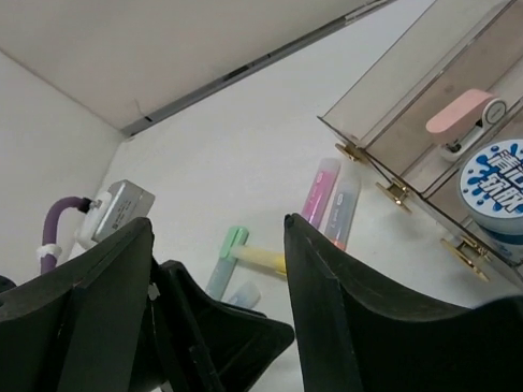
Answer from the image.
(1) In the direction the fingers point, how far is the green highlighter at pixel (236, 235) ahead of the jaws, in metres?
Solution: 0.187m
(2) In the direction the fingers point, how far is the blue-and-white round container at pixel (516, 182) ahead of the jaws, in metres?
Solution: 0.078m
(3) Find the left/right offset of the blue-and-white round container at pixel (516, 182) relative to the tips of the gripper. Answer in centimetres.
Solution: right by 18.0cm
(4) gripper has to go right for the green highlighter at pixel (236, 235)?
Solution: yes
